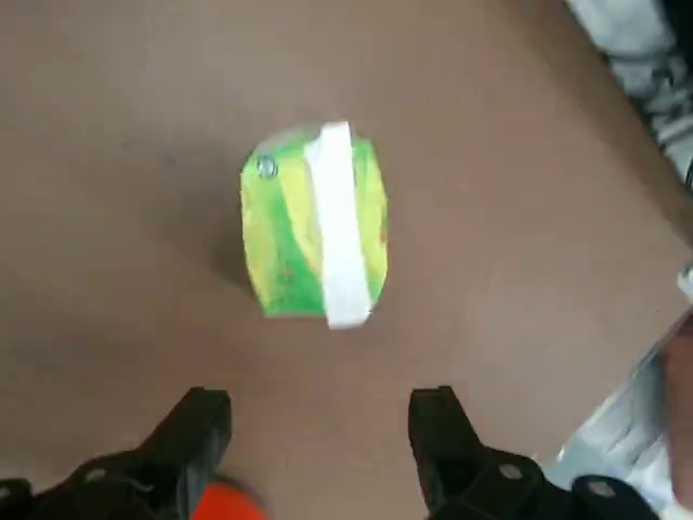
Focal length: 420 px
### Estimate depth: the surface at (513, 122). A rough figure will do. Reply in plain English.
Its depth is about 38 centimetres.

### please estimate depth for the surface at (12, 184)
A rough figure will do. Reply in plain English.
It's 30 centimetres away.

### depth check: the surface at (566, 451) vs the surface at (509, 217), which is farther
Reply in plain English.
The farther one is the surface at (566, 451).

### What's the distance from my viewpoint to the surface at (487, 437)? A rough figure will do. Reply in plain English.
Around 48 centimetres.

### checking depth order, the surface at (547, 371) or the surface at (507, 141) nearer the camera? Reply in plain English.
The surface at (507, 141) is nearer the lens.

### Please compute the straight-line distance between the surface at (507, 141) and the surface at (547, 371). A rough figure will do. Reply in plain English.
My estimate is 27 centimetres.

